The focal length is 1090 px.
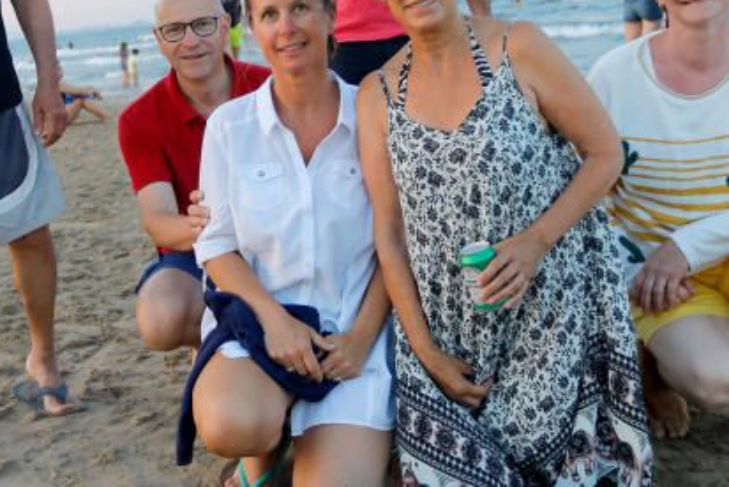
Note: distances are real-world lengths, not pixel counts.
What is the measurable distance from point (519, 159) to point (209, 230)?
857 mm

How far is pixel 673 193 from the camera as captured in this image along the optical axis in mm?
3133

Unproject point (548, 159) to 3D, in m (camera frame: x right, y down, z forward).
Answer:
(0.46, -0.21, 2.77)

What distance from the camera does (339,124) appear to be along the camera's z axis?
9.59 ft

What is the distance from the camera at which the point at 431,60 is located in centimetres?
275

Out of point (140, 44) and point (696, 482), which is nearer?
point (696, 482)

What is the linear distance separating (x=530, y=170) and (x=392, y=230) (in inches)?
14.9

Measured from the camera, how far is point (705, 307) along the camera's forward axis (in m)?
3.15

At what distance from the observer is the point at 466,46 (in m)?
2.73

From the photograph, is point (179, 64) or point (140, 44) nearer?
point (179, 64)

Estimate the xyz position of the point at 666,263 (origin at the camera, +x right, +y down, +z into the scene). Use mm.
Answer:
(814, 52, 3046)

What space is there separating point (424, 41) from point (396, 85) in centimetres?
14

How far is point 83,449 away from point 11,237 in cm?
73

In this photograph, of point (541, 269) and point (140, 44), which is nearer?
point (541, 269)

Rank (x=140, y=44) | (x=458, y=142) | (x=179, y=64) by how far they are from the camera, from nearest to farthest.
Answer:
(x=458, y=142), (x=179, y=64), (x=140, y=44)

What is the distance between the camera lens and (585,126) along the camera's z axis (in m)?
2.76

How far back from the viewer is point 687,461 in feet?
10.3

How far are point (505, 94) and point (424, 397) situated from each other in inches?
31.1

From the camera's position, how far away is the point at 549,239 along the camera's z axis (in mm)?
2697

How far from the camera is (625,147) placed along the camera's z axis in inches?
124

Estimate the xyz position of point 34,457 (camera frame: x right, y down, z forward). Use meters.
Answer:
(-1.06, 0.69, 3.45)

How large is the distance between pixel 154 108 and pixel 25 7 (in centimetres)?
66

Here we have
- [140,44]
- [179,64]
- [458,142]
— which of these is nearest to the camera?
[458,142]
